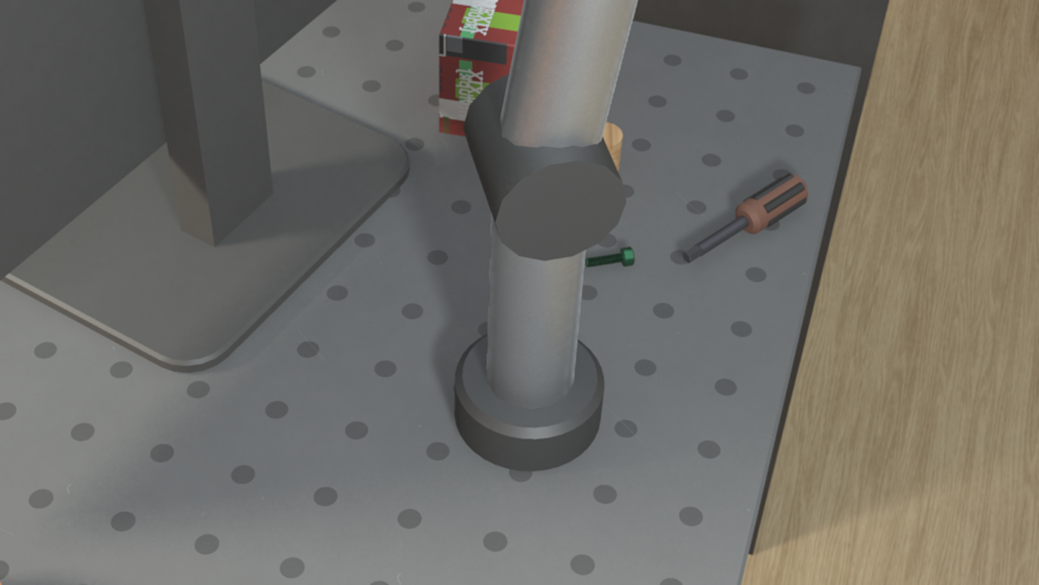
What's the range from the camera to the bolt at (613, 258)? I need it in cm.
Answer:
93.8 cm
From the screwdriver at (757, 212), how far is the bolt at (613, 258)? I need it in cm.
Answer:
9.1 cm
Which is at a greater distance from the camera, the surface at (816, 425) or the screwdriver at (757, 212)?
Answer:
the surface at (816, 425)
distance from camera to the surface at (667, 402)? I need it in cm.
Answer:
87.4 cm
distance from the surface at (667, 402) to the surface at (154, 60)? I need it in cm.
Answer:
32.9 cm
